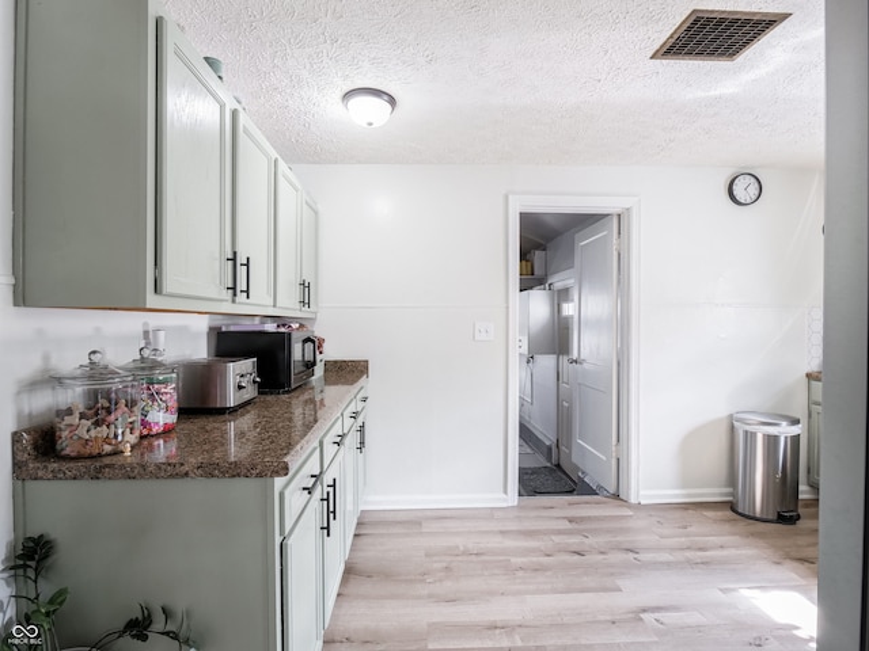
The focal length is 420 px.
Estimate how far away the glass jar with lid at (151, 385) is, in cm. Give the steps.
Edge pixels: (143, 346), (166, 433)
Real size: about 29.1 cm
Apparent size = sqrt((166 - 143)^2 + (433 - 346)^2) = 90 px
Depth = focal length * real size / apparent size = 420 * 29.1 / 90 = 135.8 cm
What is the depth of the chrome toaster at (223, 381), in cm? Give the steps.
Edge pixels: (178, 384), (259, 384)
Real size: about 31.3 cm
Apparent size = 259 - 178 = 81 px
Depth = focal length * real size / apparent size = 420 * 31.3 / 81 = 162.3 cm
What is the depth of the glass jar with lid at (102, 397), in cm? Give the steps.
Edge pixels: (96, 349), (96, 456)
Real size: about 29.1 cm
Apparent size = 456 - 349 = 107 px
Depth = focal length * real size / apparent size = 420 * 29.1 / 107 = 114.2 cm
